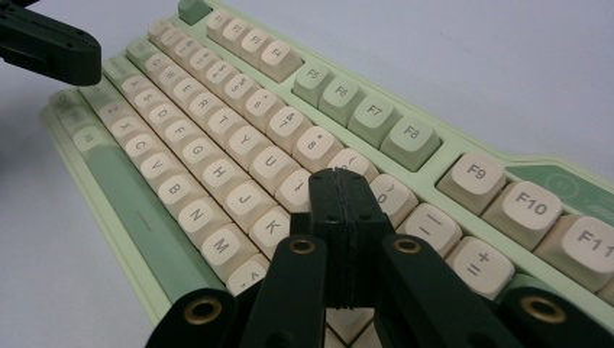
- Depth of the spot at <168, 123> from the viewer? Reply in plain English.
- Depth: 16.4 cm.
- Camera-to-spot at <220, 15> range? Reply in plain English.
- Close to 19.6 cm.
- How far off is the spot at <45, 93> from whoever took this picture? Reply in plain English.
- Estimated at 24.9 cm.
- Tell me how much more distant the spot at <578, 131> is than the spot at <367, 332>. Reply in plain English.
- Depth difference is 6.0 cm.
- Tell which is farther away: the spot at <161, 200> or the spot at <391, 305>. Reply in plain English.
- The spot at <161, 200>.
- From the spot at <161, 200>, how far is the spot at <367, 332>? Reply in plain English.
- About 10.1 cm.
